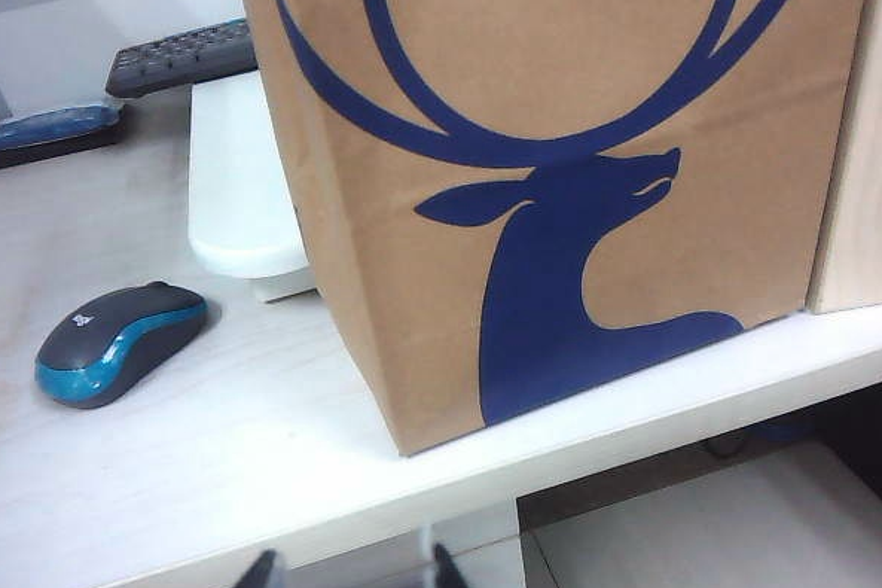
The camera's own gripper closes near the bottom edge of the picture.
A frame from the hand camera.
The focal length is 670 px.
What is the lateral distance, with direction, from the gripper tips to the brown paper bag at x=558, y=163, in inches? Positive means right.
2.2
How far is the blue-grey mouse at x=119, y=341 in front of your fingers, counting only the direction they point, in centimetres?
22.6
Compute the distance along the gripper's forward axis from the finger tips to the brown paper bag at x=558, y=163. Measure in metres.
0.167
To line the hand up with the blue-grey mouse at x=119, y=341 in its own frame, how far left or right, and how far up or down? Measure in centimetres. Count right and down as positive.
(-14.8, 10.7)
